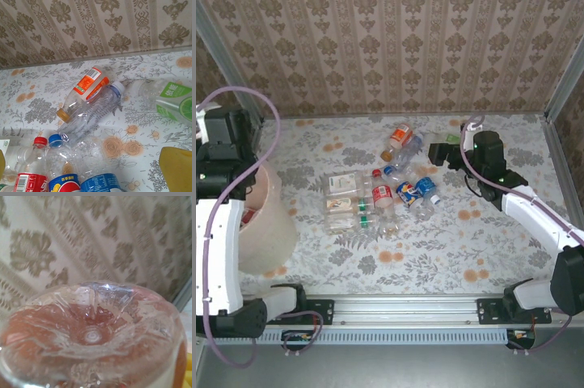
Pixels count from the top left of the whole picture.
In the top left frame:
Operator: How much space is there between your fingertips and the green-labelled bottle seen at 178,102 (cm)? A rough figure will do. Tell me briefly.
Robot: 24 centimetres away.
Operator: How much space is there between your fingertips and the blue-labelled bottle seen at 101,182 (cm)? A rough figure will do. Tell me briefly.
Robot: 17 centimetres away.
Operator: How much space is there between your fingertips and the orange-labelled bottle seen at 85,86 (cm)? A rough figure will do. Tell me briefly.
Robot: 28 centimetres away.
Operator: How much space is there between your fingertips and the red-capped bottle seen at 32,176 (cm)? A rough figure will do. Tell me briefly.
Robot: 25 centimetres away.
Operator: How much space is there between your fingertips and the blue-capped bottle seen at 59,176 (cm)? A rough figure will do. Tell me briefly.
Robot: 23 centimetres away.
